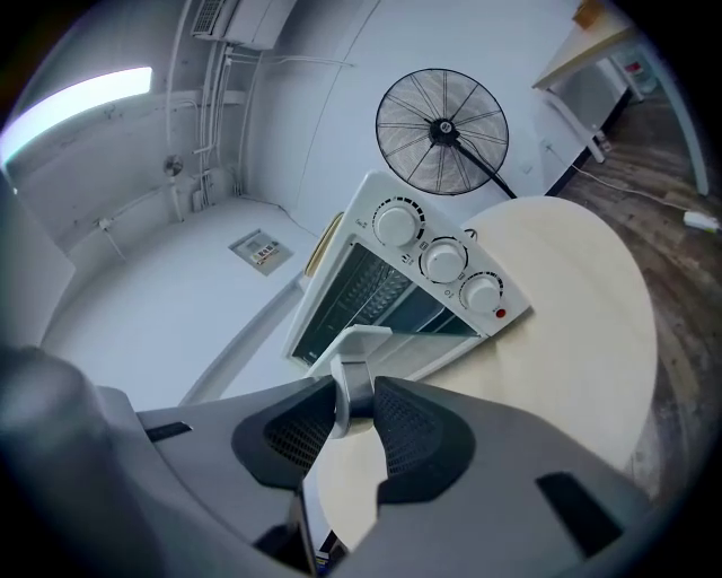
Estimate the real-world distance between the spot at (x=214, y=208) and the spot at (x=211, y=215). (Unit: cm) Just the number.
15.9
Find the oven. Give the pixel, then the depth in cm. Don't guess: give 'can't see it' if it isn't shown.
(x=440, y=261), 15.9 centimeters
